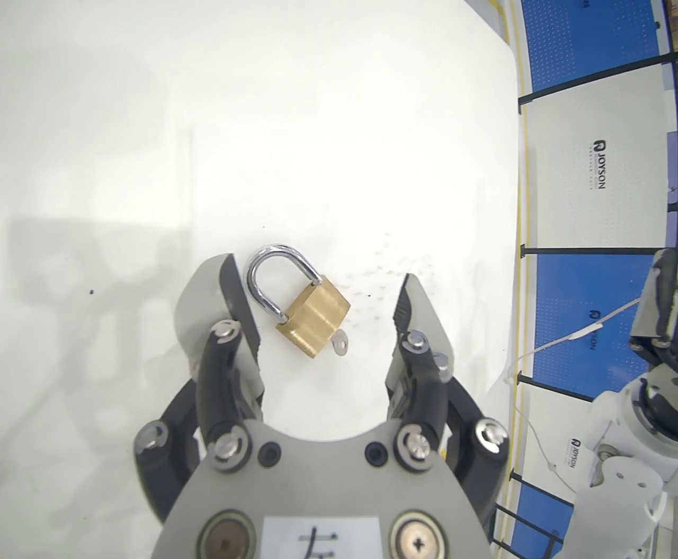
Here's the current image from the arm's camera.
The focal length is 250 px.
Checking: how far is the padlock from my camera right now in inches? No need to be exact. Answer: 6 inches
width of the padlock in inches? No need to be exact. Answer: 2 inches
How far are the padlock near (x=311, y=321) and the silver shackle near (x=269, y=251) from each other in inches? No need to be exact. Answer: 2 inches
